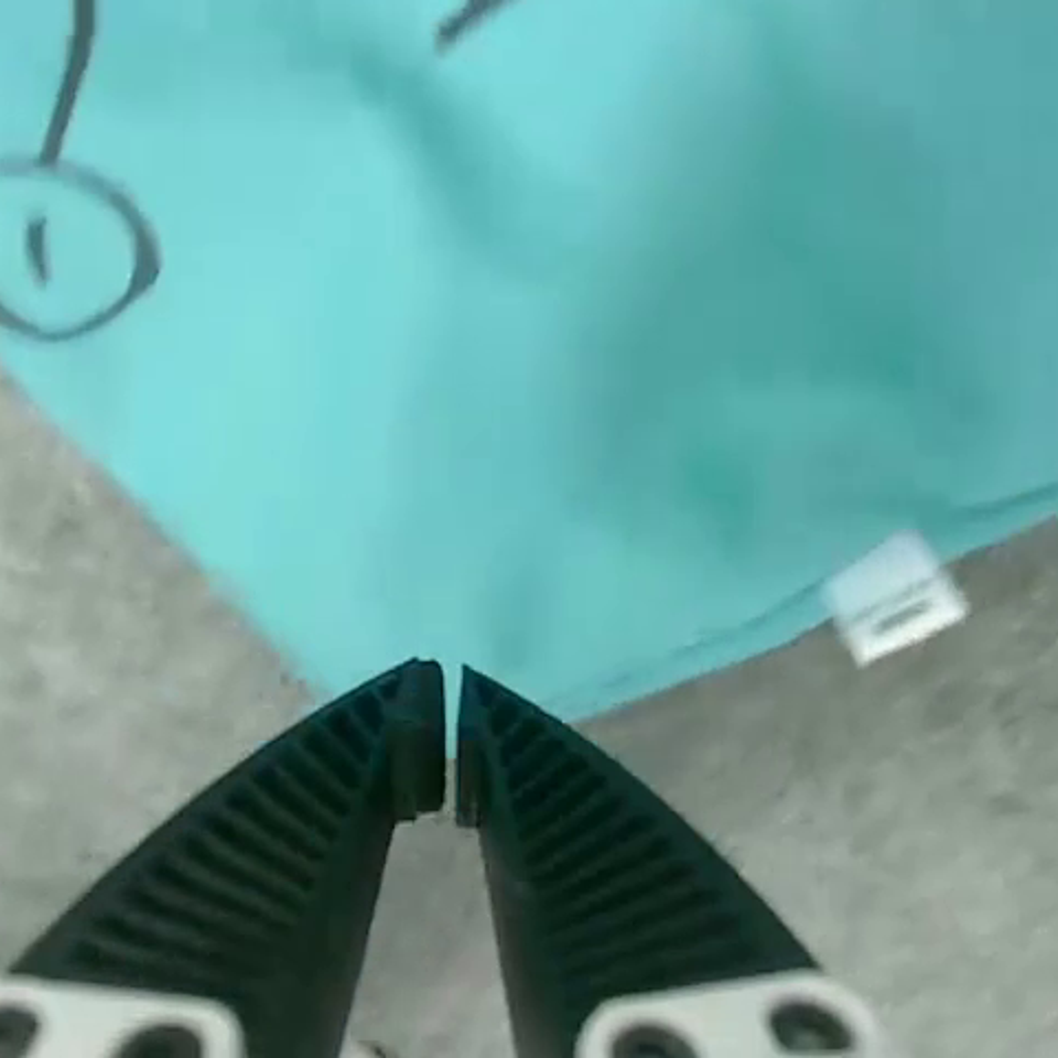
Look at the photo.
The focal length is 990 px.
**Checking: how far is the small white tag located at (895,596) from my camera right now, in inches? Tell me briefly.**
The camera sees the small white tag located at (895,596) at a depth of 7.0 inches.

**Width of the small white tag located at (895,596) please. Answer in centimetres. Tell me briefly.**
Measured across, the small white tag located at (895,596) comes to 2.0 centimetres.

